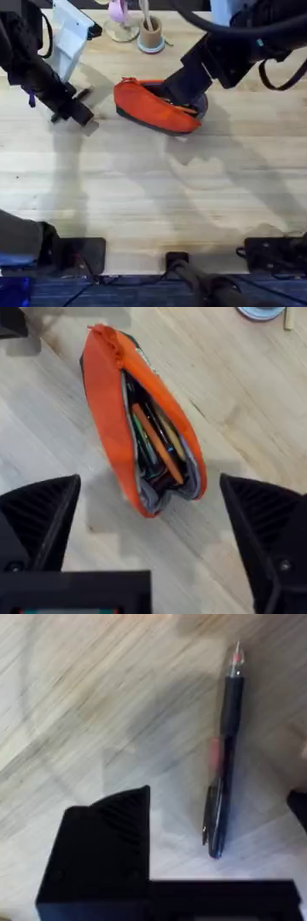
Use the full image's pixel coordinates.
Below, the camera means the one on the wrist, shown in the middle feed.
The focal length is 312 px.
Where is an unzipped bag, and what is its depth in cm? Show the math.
Position in the image: (124, 426)
Edge pixels: (101, 324), (171, 495)
Size in the image = √((171 − 101)² + (495 − 324)²) = 185 px
Actual size ≈ 21.3 cm
Depth = focal length × actual size ÷ size in the image = 312 × 21.3 ÷ 185 = 35.9 cm
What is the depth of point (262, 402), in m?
0.422
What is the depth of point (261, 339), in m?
0.423
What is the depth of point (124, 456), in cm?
33.5
